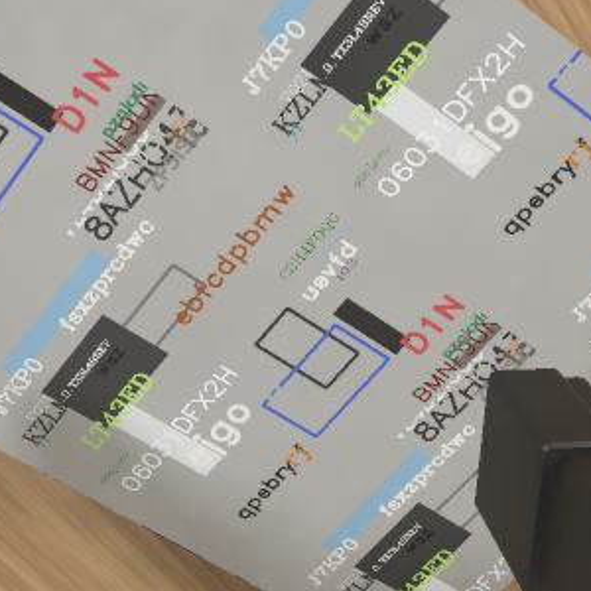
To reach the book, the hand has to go right.
